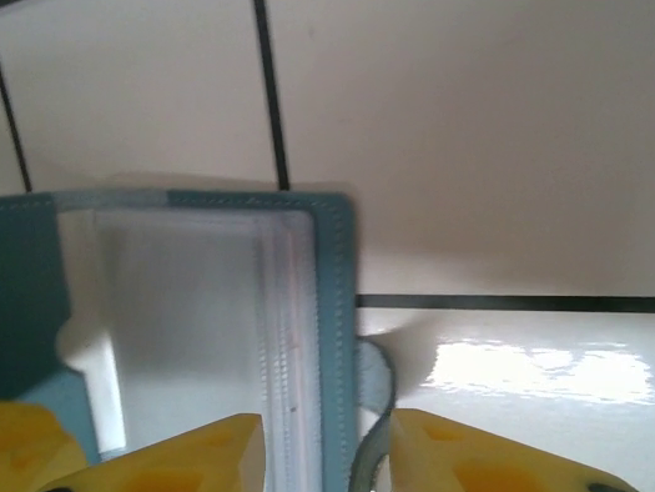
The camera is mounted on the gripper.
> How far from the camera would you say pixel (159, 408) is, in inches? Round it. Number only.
6
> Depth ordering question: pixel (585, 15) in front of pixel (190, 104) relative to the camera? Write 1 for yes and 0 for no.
1
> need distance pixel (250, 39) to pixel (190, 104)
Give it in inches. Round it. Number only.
1
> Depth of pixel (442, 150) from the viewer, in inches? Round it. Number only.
5
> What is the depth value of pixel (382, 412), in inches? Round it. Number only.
5
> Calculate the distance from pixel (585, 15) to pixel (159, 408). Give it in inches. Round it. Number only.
6
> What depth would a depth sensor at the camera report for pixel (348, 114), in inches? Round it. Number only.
5
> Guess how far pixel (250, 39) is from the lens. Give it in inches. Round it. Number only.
5
